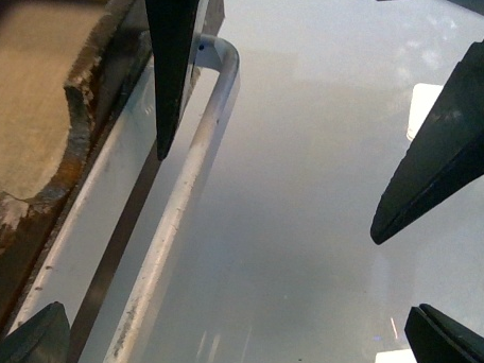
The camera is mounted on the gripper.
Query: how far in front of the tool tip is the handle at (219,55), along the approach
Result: 10.2cm
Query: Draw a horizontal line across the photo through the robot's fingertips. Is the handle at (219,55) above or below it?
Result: above
